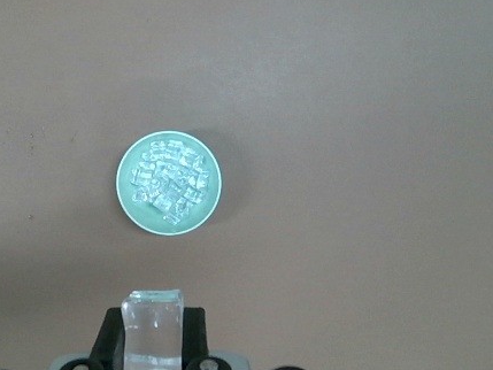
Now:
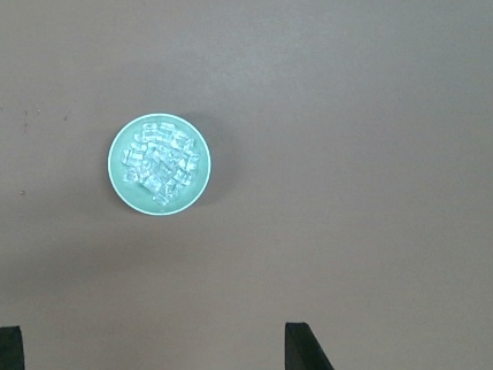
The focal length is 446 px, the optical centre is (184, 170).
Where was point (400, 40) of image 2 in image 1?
[409, 47]
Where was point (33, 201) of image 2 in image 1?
[42, 225]
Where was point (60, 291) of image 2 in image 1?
[71, 316]
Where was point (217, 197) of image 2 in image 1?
[229, 214]
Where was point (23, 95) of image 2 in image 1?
[29, 118]
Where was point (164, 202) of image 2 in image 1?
[175, 222]
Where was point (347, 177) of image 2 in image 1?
[362, 189]
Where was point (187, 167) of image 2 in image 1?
[197, 184]
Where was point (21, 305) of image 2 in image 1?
[32, 332]
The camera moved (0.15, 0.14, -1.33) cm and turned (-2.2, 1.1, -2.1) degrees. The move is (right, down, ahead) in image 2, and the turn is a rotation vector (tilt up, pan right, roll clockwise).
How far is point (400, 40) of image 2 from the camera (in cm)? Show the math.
Same point in image 1: (409, 47)
Lens distortion: small
With the camera's turn undone = (409, 47) rotated by (2.2, -1.1, 2.1) degrees = (405, 38)
Parallax in x = 405 - 400 = 5 px, too small to triangulate
Depth: about 61.1 cm
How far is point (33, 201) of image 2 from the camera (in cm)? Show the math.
Same point in image 1: (42, 225)
Lens distortion: small
With the camera's turn undone = (42, 225) rotated by (2.2, -1.1, 2.1) degrees = (31, 203)
Parallax in x = 31 - 33 = -2 px, too small to triangulate
Depth: about 64.3 cm
